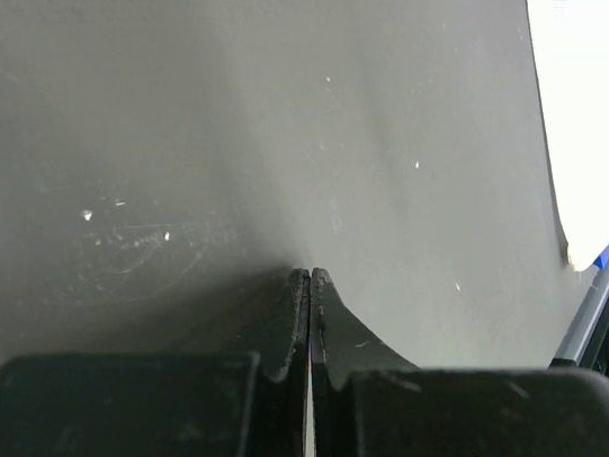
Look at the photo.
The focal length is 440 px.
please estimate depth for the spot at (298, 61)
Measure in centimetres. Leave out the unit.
15.6
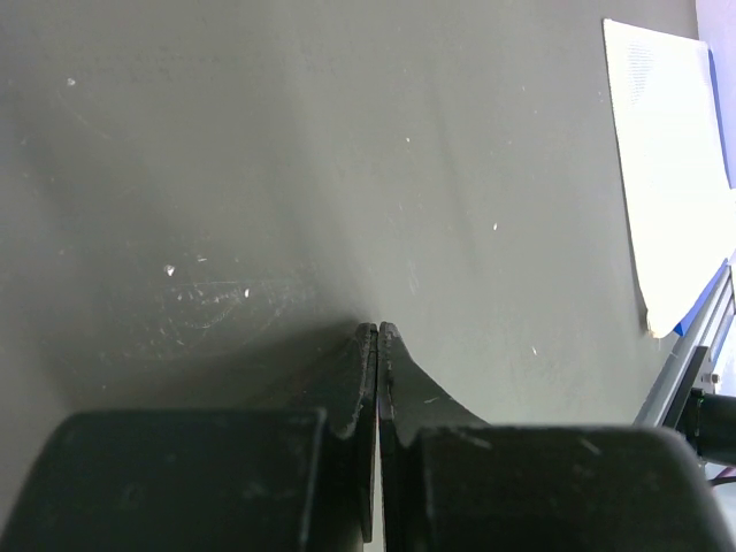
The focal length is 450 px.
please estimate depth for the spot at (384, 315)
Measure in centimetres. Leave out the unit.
16.1
